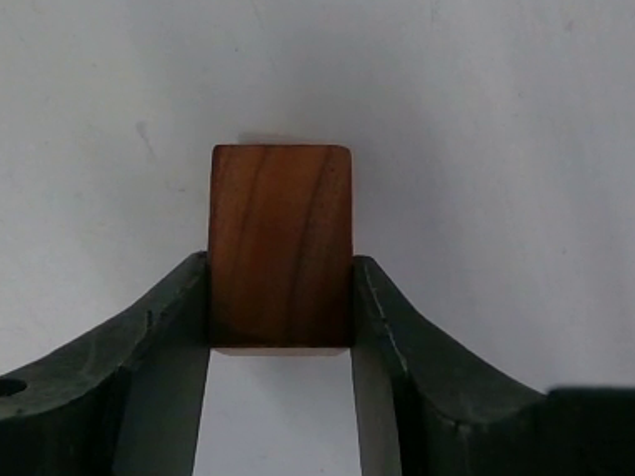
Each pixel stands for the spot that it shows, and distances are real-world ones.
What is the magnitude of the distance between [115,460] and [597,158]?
130 millimetres

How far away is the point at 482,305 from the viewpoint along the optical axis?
0.18 m

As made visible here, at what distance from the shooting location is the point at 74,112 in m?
0.14

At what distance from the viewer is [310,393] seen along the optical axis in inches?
7.63

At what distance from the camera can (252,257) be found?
0.13 m

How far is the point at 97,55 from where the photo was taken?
0.449 ft

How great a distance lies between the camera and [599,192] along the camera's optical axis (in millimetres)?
163

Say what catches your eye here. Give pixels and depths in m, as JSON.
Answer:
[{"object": "reddish-brown block", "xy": [279, 243], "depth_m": 0.134}]

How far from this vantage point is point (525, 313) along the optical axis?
0.600ft

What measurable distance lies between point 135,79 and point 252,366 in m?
0.09

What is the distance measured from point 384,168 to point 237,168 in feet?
0.13

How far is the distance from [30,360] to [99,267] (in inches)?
1.50

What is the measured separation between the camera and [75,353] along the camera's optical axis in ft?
0.30

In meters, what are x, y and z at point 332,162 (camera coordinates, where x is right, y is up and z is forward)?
(0.003, 0.016, 0.136)

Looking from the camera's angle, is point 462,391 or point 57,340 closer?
point 462,391

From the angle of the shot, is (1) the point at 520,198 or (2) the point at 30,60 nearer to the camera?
(2) the point at 30,60

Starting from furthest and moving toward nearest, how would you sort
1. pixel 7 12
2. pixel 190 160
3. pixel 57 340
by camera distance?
pixel 57 340
pixel 190 160
pixel 7 12

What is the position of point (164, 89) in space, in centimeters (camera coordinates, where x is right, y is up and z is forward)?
(-3.4, 3.3, 14.2)
